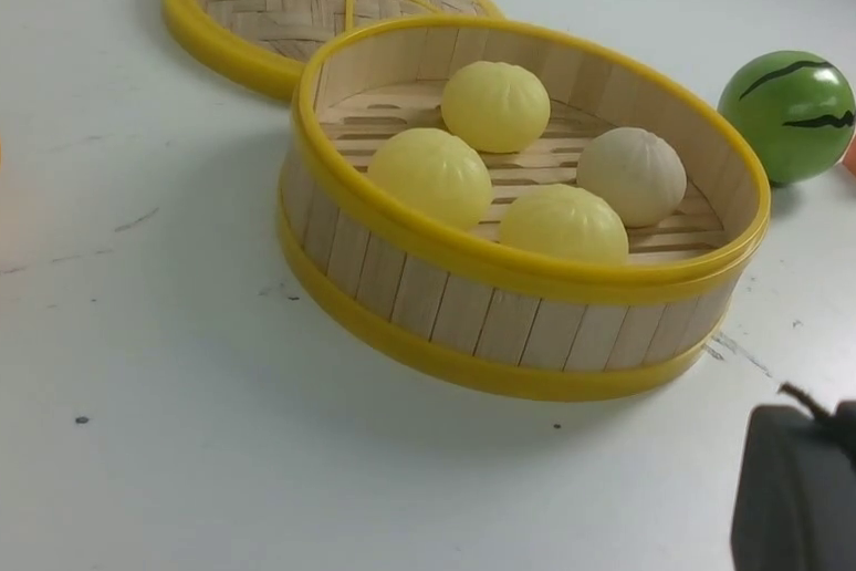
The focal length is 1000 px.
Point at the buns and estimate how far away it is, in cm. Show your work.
Pixel: (494, 106)
Edges: (440, 107), (551, 107)
Size in pixels = 551 - 440 = 111 px
True size ≈ 5.5 cm
Distance from the camera = focal length × true size / size in pixels = 1000 × 5.5 / 111 = 49.5 cm
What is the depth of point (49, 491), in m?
0.319
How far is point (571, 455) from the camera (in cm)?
37.9
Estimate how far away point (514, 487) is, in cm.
36.0
